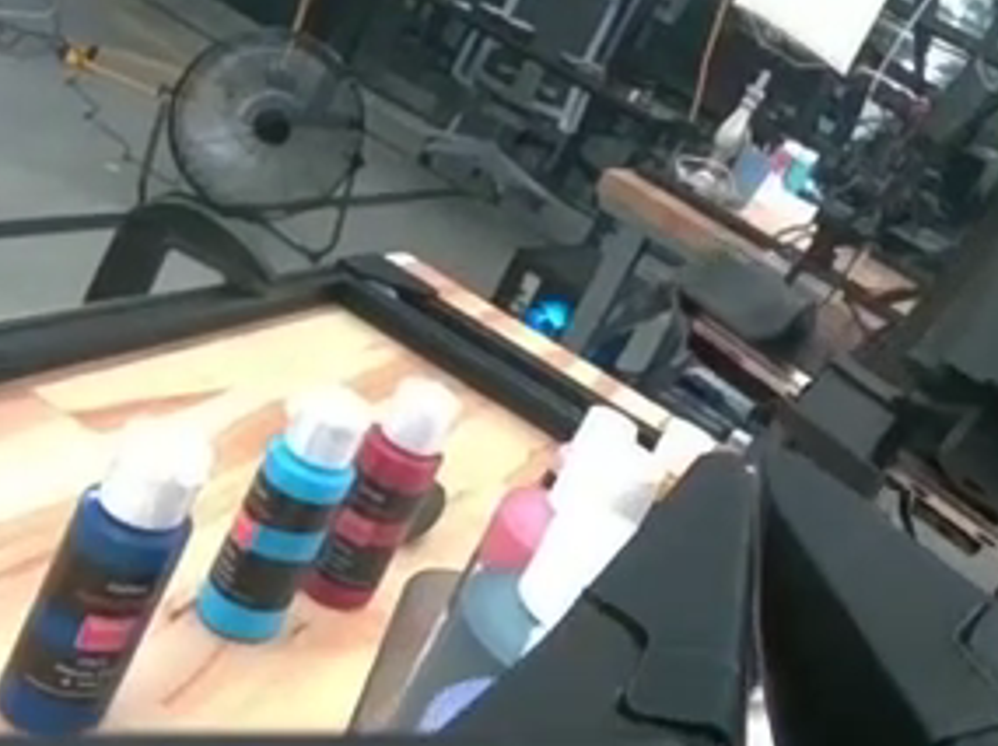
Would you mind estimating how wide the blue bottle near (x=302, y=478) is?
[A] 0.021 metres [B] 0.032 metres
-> [B] 0.032 metres
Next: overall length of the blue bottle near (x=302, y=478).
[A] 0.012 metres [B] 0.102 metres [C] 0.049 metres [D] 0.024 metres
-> [B] 0.102 metres
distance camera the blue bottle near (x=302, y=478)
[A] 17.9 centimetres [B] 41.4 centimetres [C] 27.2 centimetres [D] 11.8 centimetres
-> [B] 41.4 centimetres
